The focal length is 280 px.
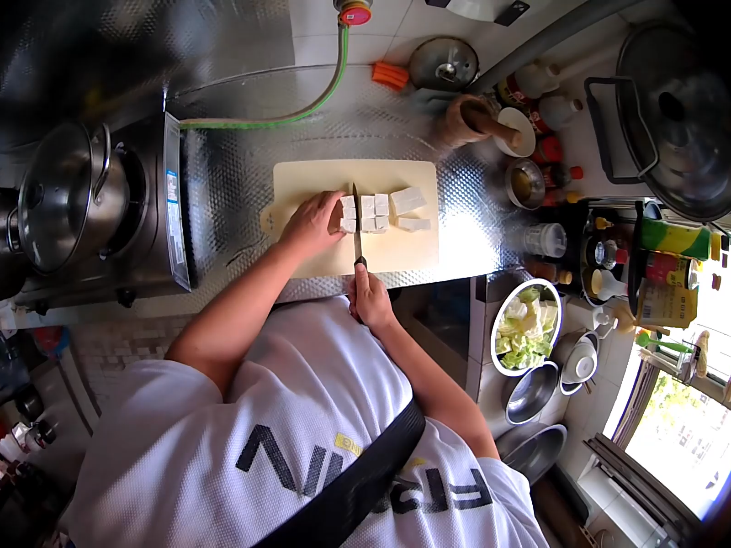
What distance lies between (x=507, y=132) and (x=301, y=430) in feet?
1.772

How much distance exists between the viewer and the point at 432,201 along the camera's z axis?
591 millimetres

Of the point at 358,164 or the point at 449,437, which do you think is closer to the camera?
the point at 449,437

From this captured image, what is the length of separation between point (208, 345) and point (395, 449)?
240 millimetres

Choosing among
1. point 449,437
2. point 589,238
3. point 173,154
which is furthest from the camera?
point 589,238

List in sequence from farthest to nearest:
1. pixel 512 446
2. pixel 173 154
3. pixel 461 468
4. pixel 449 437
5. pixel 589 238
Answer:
pixel 512 446, pixel 589 238, pixel 173 154, pixel 449 437, pixel 461 468

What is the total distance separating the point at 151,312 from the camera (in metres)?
1.104

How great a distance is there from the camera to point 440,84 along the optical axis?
0.502 m

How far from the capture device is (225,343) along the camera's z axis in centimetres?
31.0

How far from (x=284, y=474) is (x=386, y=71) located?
2.271 feet

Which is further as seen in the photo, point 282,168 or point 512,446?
point 512,446

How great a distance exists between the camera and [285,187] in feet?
1.734

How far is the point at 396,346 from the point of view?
433 millimetres

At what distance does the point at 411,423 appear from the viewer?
28.1cm

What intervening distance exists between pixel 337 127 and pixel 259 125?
29.6 cm

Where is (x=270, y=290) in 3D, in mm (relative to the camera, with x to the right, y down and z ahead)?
(-139, 24, 397)

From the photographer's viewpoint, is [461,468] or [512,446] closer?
[461,468]

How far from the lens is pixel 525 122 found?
21.69 inches

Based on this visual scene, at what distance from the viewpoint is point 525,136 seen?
567 millimetres

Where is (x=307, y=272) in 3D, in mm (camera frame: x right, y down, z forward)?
(-114, -2, 548)

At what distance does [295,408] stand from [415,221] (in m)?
0.448

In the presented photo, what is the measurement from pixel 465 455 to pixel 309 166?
54.6 centimetres

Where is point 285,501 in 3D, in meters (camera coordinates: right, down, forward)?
(-0.048, 0.147, 0.132)
